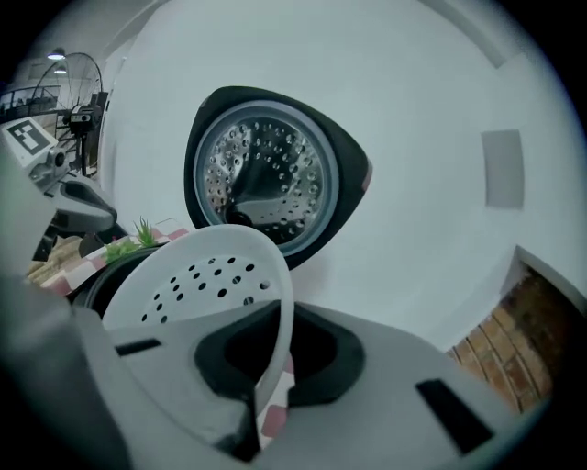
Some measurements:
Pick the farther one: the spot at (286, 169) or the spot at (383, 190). The spot at (383, 190)
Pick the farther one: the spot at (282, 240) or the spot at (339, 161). The spot at (282, 240)
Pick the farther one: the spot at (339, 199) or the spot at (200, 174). The spot at (200, 174)
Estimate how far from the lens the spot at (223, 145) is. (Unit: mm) 172 millimeters
